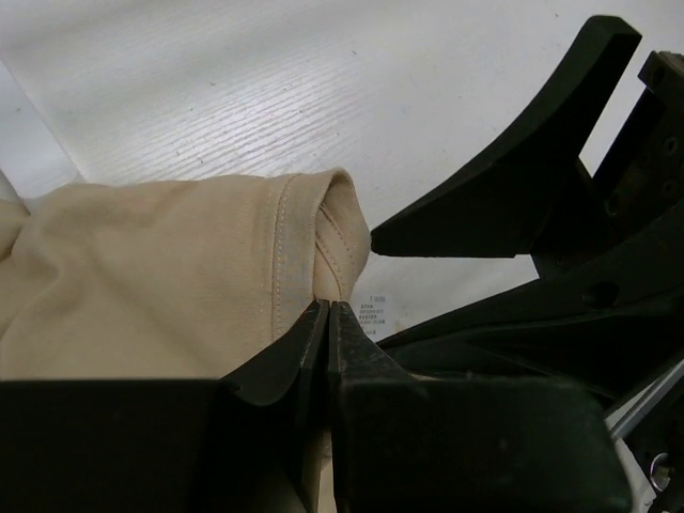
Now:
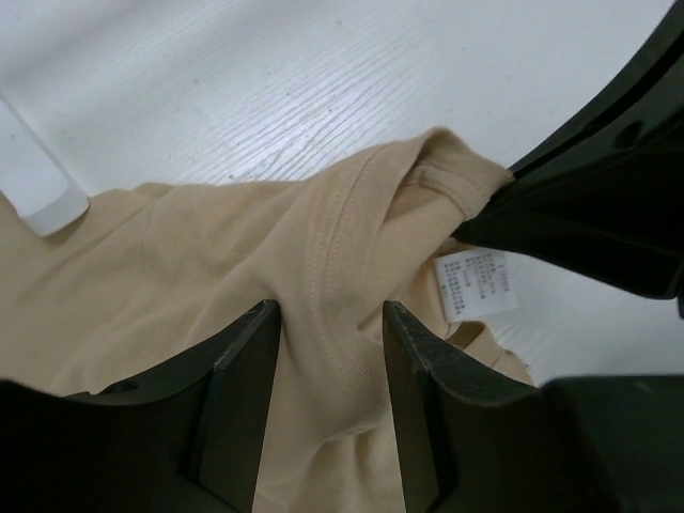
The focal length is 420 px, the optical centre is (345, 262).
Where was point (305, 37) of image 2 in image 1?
[321, 62]
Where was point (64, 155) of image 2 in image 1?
[66, 137]
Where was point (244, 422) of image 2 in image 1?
on the gripper
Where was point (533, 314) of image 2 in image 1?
hidden
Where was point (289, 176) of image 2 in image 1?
hidden
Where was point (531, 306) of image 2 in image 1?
hidden
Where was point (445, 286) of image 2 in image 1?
moved
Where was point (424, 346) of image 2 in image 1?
on the gripper
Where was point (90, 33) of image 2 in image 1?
[108, 17]
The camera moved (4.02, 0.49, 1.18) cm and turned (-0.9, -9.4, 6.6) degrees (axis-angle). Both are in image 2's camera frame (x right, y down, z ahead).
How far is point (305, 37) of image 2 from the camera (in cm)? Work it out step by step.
In image 1: (321, 62)
Lens distortion: small
Corrected for the turn = (321, 62) rotated by (0.9, 9.4, -6.6) degrees = (367, 54)
Disparity in x = 367 - 305 = 62 px
Pixels from centre = 367 - 345 = 22 px
Depth = (focal length * move right - pixels from centre * move ahead) / disparity = (420 * 4.02 - 22 * 1.18) / 62 = (1688.4 - 25.96) / 62 = 1662.44 / 62 = 26.8 cm
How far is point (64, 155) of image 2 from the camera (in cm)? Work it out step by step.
In image 1: (66, 137)
Lens distortion: small
Corrected for the turn = (66, 137) rotated by (0.9, 9.4, -6.6) degrees = (144, 168)
Disparity in x = 144 - 64 = 80 px
Pixels from centre = 144 - 345 = -201 px
Depth = (focal length * move right - pixels from centre * move ahead) / disparity = (420 * 4.02 - (-201) * 1.18) / 80 = (1688.4 - (-237.18)) / 80 = 1925.58 / 80 = 24.1 cm
